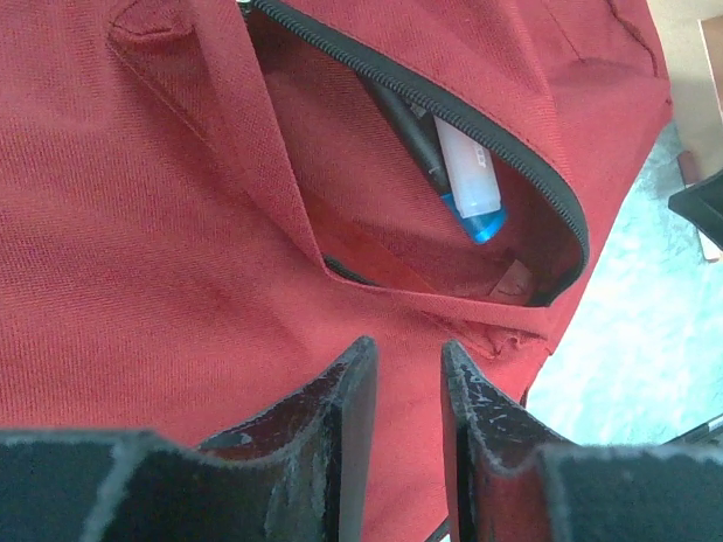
Operator: Measured only along the gripper's pointing direction, how far away from the fingertips is the zip pocket gaping open at x=450, y=235? Roughly is fine.
Robot: 4 inches in the pointing direction.
Operator: Measured only along the gripper's pointing direction, how far away from the fingertips is the dark pen at x=409, y=134? Roughly is fine.
Robot: 4 inches in the pointing direction.
Operator: Is the zip pocket gaping open at x=450, y=235 positioned to the left or right of the gripper in this frame?
Robot: Going by the photo, right.
